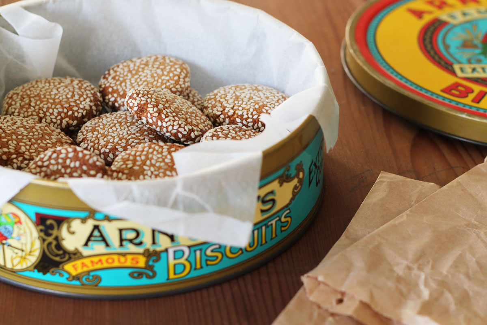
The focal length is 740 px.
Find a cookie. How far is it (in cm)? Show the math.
Pixel: (116, 134)
Endpoints: (76, 139), (164, 136)
Apparent size = √((164 - 76)² + (139 - 136)²) = 88 px
Actual size ≈ 5.2 cm
Distance from the camera = focal length × actual size / apparent size = 740 × 5.2 / 88 = 43.7 cm
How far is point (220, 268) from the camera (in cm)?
36.7
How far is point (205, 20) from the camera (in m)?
0.50
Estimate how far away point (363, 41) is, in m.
0.56
